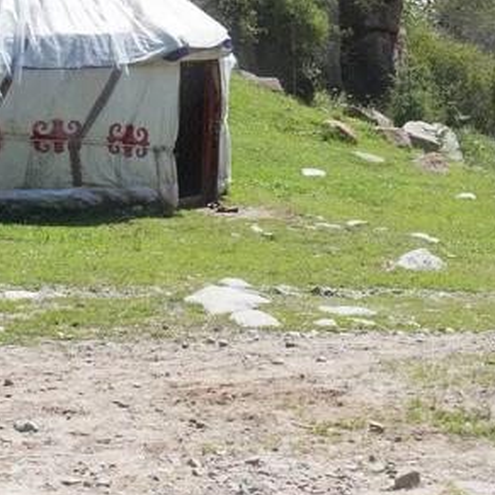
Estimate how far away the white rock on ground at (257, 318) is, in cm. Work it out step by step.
Endpoints: (229, 318), (276, 318)
True size ≈ 30.1 cm
Apparent size = 276 − 229 = 47 px
Focal length ≈ 1410 px
Depth = focal length × true size / apparent size = 1410 × 30.1 / 47 = 903.0 cm
